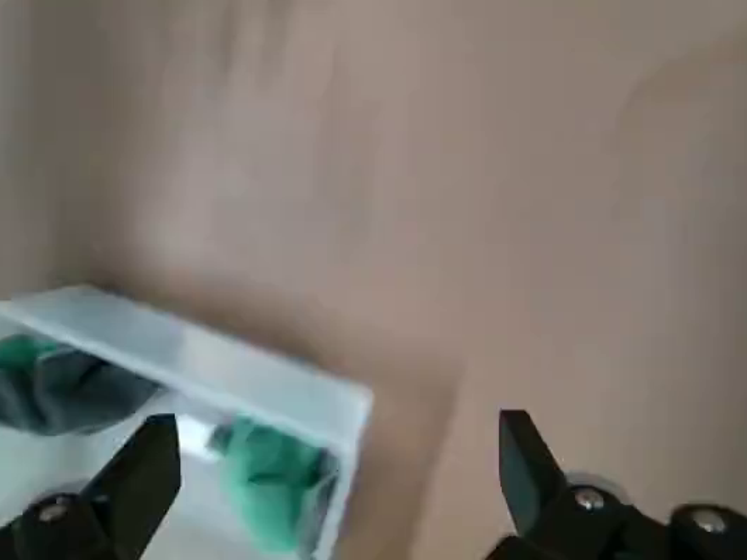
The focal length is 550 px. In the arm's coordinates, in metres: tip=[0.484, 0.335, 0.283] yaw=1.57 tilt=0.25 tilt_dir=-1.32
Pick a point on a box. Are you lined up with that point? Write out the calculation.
Box: pixel (202, 363)
Spot straight below the gripper: (450, 232)
Error right in the image ≈ -0.197 m
Error up in the image ≈ -0.110 m
Image right, in the arm's axes = (cos(yaw), sin(yaw)) = (cos(1.57), sin(1.57)) = (0.001, 1.000)
Image up, in the arm's axes = (-sin(yaw), cos(yaw)) = (-1.000, 0.001)
Move = error right · image right + error up · image up = -0.197 · (0.001, 1.000) + (-0.110) · (-1.000, 0.001) = (0.110, -0.197) m
Target = tip + move = (0.484, 0.335) + (0.110, -0.197) = (0.594, 0.138) m
Distance to move = √(0.110² + (-0.197)²) = 0.226 m
Lined up (within 0.02 m)? 0.226 ≥ 0.02, so no
